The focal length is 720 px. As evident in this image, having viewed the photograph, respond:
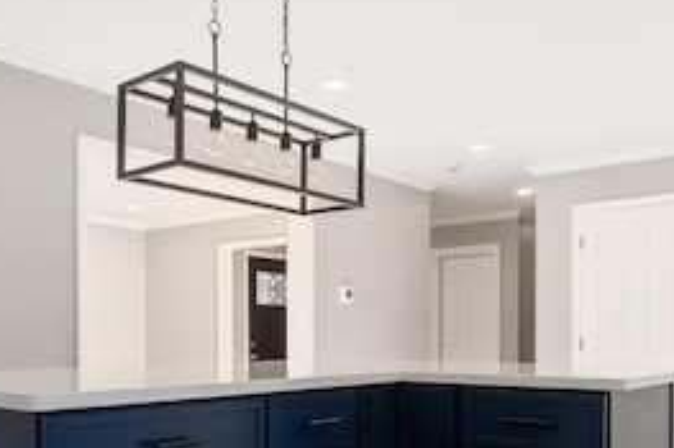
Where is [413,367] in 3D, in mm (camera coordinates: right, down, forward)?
(236, 468, 2305)

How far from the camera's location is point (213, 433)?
1.53 meters

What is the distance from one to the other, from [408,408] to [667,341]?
3.51 meters

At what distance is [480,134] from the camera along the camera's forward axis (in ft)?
16.3

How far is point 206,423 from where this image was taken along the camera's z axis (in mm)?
1519

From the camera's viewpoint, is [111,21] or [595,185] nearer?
[111,21]

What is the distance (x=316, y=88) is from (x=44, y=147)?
146 centimetres

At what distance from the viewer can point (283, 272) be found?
298 inches

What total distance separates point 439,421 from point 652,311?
3.55 m

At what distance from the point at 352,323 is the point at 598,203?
75.8 inches

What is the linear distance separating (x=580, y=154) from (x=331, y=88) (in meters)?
2.24

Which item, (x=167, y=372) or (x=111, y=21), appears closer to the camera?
(x=167, y=372)

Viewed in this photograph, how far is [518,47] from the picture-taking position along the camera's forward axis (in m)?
3.55

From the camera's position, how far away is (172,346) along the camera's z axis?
7454mm

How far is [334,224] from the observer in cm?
530

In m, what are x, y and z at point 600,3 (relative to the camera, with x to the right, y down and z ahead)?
(0.99, -0.82, 3.13)

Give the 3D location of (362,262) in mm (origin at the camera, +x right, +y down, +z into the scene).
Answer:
(167, 323, 5569)

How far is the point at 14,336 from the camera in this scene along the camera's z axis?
3.07m

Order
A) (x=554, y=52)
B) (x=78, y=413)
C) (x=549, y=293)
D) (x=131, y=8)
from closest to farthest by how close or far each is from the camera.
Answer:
(x=78, y=413) < (x=131, y=8) < (x=554, y=52) < (x=549, y=293)

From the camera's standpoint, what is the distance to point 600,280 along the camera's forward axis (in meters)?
5.34

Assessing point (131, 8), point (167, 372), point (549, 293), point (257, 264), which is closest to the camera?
point (167, 372)

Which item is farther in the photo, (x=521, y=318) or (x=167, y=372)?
(x=521, y=318)

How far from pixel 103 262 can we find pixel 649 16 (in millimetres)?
5708
